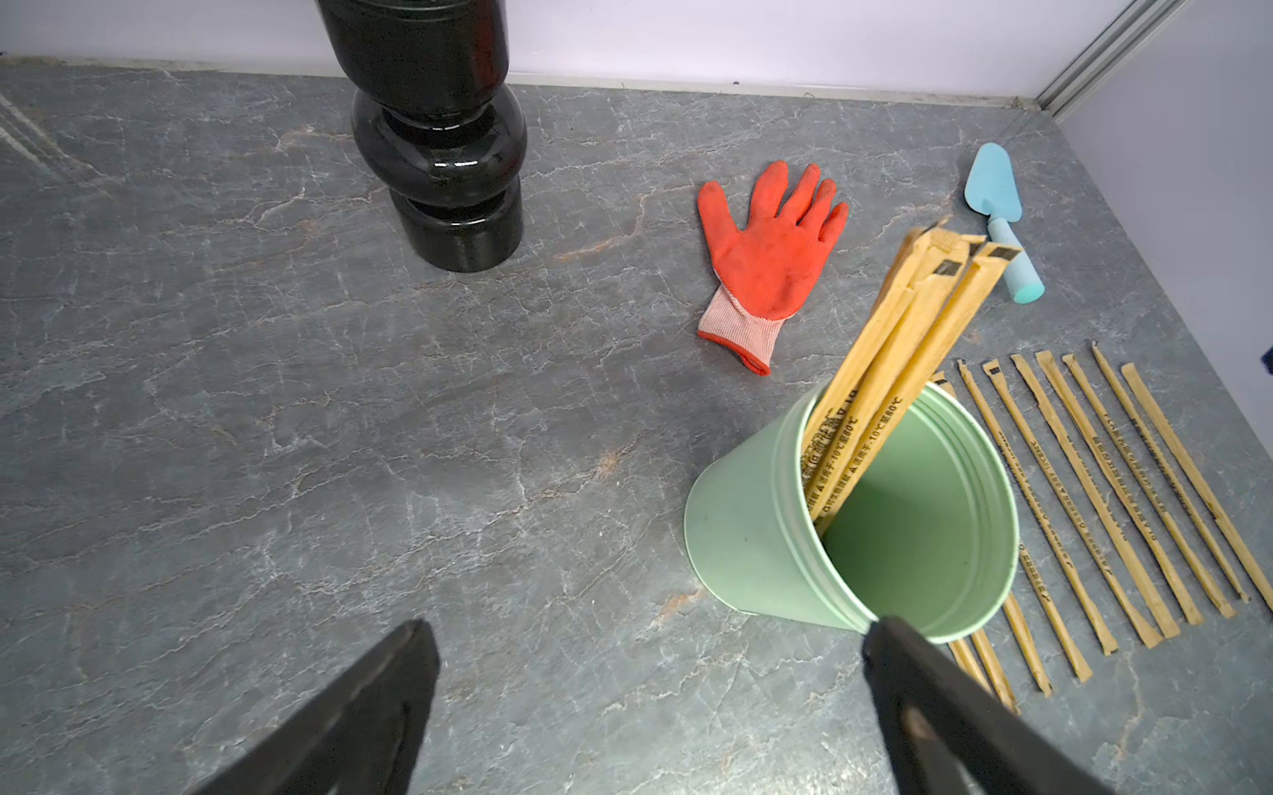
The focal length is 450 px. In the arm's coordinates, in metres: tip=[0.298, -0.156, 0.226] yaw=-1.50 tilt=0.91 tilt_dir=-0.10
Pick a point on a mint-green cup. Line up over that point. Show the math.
Mint-green cup: at (912, 556)
Going straight down, the gripper lands at: (572, 620)
Gap right in the image ≈ 0.168 m
Gap up in the image ≈ 0.028 m
Image right, in the arm's axes = (cos(yaw), sin(yaw)) = (cos(-1.50), sin(-1.50)) = (0.071, -0.997)
Image up, in the arm's axes = (-sin(yaw), cos(yaw)) = (0.997, 0.071)
Move = gap right · image right + gap up · image up = 0.168 · (0.071, -0.997) + 0.028 · (0.997, 0.071) = (0.040, -0.166) m
Target = tip + move = (0.298, -0.156) + (0.040, -0.166) = (0.338, -0.322) m
Distance to move = √(0.040² + (-0.166)²) = 0.171 m
Already lined up (within 0.02 m)? 0.171 ≥ 0.02, so no
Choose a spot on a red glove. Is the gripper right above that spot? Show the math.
Red glove: at (771, 258)
Going straight down, the gripper lands at: (572, 620)
Gap right in the image ≈ 0.161 m
Gap up in the image ≈ 0.274 m
Image right, in the arm's axes = (cos(yaw), sin(yaw)) = (cos(-1.50), sin(-1.50)) = (0.071, -0.997)
Image up, in the arm's axes = (-sin(yaw), cos(yaw)) = (0.997, 0.071)
Move = gap right · image right + gap up · image up = 0.161 · (0.071, -0.997) + 0.274 · (0.997, 0.071) = (0.285, -0.141) m
Target = tip + move = (0.298, -0.156) + (0.285, -0.141) = (0.583, -0.297) m
Distance to move = √(0.285² + (-0.141)²) = 0.318 m
Lined up (within 0.02 m)? 0.318 ≥ 0.02, so no
